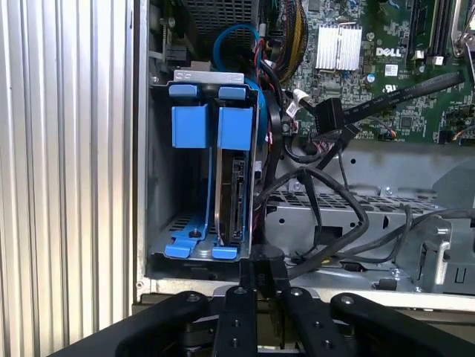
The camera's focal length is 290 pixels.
[request] Estimate the flat black connector's real width, not how big it looks in the image. A rough figure will do.
[reply] Around 12 mm across.
[request] For my depth test, please say which of the green motherboard and the flat black connector is the farther object.
[reply] It's the green motherboard.
